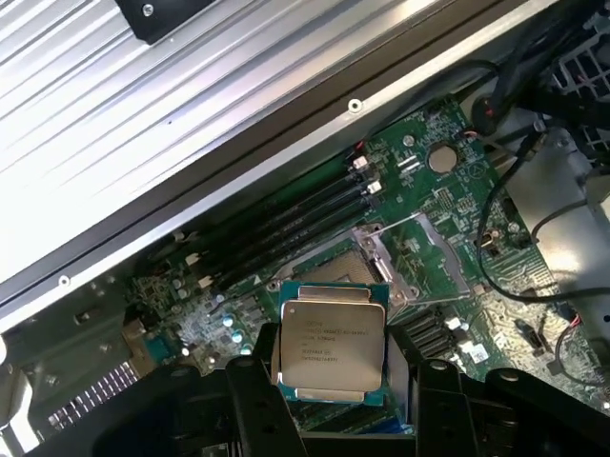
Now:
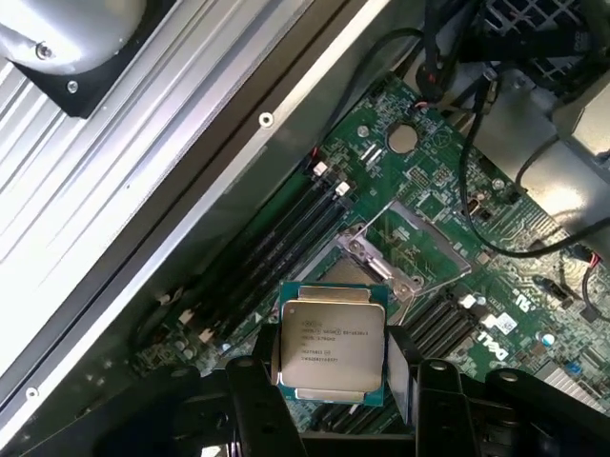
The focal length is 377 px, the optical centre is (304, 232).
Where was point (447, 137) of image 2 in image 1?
[482, 171]
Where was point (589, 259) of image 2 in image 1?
[571, 319]
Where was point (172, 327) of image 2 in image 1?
[174, 264]
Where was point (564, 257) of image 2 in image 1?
[549, 311]
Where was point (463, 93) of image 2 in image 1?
[508, 135]
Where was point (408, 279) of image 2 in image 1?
[406, 287]
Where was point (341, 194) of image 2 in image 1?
[371, 192]
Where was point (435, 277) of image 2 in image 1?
[430, 293]
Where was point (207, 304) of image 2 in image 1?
[213, 254]
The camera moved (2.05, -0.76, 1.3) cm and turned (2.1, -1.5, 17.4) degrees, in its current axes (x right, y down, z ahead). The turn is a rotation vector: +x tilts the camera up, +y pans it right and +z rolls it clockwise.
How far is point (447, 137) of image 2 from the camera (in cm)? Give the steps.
Same point in image 1: (482, 171)
Lens distortion: small
With the camera's turn undone = (482, 171) rotated by (-2.1, 1.5, -17.4) degrees = (468, 132)
Parallax in x = 468 - 447 = 21 px
Pixels from centre = 468 - 304 = 164 px
Depth = (focal length * move right - pixels from centre * move ahead) / parallax = (377 * 2.05 - 164 * 1.3) / 21 = (772.85 - 213.2) / 21 = 559.65 / 21 = 26.6 cm
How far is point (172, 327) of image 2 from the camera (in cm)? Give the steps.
Same point in image 1: (174, 264)
Lens distortion: small
With the camera's turn undone = (174, 264) rotated by (-2.1, 1.5, -17.4) degrees = (202, 313)
Parallax in x = 202 - 172 = 30 px
Pixels from centre = 202 - 304 = -102 px
Depth = (focal length * move right - pixels from centre * move ahead) / parallax = (377 * 2.05 - (-102) * 1.3) / 30 = (772.85 - (-132.6)) / 30 = 905.45 / 30 = 30.2 cm
